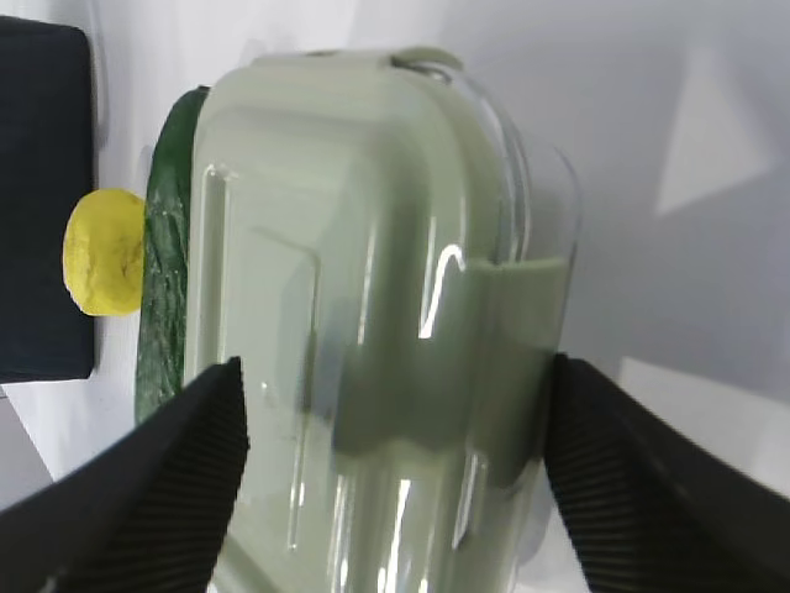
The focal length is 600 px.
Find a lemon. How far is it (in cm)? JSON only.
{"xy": [103, 243], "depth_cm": 29.9}
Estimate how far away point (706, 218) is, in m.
0.122
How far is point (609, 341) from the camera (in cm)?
14.0
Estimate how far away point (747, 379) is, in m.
0.119
